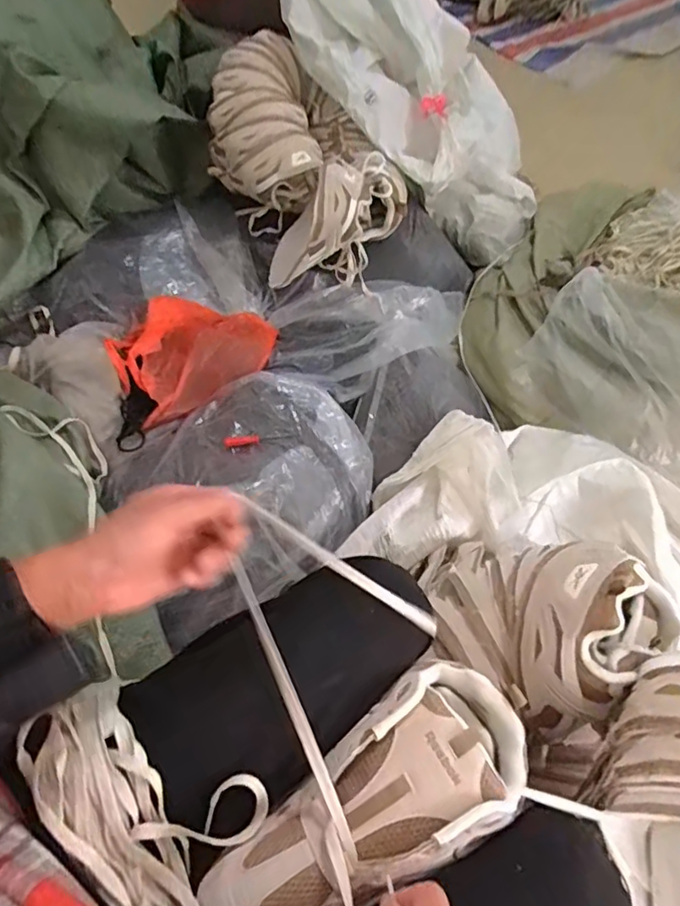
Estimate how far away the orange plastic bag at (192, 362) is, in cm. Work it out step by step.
Edges: (125, 394), (257, 315)
Physical size ≈ 24.8 cm
Size in the image = √((257 - 125)² + (394 - 315)²) = 154 px
Focal length ≈ 560 px
Distance = focal length × physical size / size in the image = 560 × 24.8 / 154 = 90.2 cm
